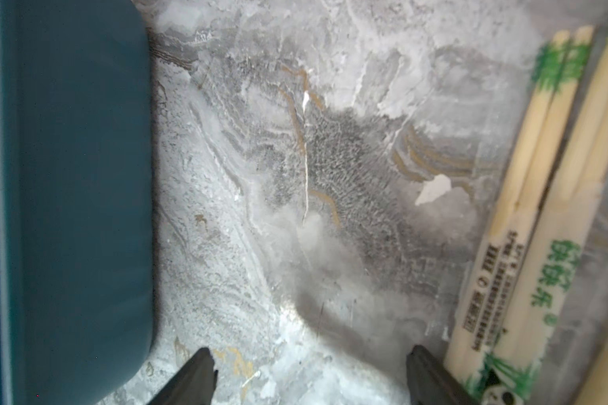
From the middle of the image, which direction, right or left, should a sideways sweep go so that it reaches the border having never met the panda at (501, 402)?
Left.
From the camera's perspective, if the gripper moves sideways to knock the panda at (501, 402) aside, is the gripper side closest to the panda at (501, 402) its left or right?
Right.
